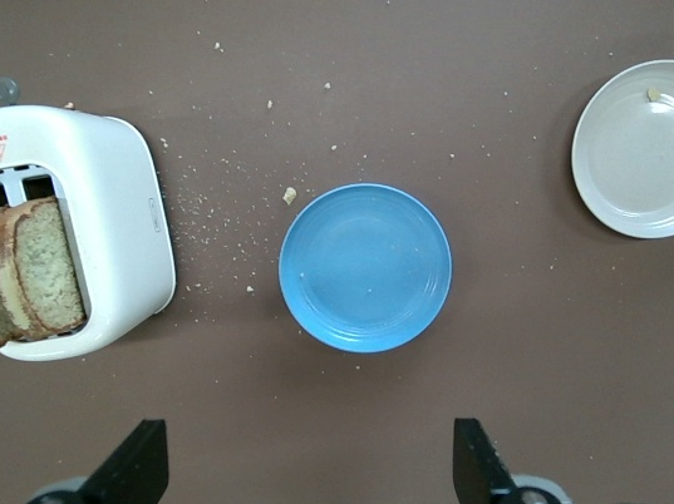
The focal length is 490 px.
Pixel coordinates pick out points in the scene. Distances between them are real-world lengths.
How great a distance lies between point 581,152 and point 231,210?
40.8cm

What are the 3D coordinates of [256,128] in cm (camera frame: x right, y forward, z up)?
(-9.2, 55.7, 14.2)

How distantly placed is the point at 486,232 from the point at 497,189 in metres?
0.052

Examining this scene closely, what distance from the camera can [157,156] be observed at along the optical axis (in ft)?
1.842

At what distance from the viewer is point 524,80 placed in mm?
547

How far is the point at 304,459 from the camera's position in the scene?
624 millimetres

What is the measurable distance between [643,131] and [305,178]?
39.1cm

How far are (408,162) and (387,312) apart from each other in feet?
0.590

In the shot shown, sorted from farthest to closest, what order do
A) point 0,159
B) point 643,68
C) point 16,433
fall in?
point 16,433, point 643,68, point 0,159

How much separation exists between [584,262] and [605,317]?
0.076 metres

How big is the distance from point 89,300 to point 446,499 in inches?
19.67

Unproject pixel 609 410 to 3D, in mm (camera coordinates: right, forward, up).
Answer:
(346, 611, -202)

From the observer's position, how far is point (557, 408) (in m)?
0.611

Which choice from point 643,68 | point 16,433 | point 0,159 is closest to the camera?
point 0,159

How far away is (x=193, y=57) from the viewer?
1.786ft

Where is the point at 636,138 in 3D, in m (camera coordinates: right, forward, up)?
(0.344, 0.547, 0.130)

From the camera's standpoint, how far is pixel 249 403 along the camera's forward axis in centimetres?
61.1

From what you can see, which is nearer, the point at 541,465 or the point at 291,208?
the point at 291,208

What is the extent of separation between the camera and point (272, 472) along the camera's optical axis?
0.626 m

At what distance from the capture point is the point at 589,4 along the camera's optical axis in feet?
1.750

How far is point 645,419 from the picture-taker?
0.613m

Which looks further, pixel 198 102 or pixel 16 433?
pixel 16 433

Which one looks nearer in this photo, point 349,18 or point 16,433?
point 349,18
